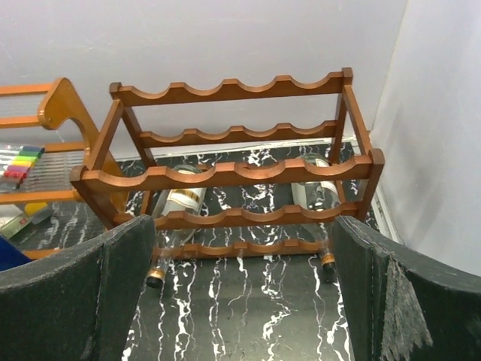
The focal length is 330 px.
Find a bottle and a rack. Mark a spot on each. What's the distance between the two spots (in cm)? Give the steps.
Bottle: pixel (176, 199), depth: about 63.8 cm
Rack: pixel (97, 184), depth: about 45.3 cm
Gap across the image: about 7.1 cm
Depth gap = 63.8 - 45.3 = 18.5 cm
Distance = sqrt(gap across the image^2 + depth gap^2) = sqrt(7.1^2 + 18.5^2) = 19.8 cm
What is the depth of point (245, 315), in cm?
57.7
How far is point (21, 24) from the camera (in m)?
0.605
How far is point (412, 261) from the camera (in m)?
0.090
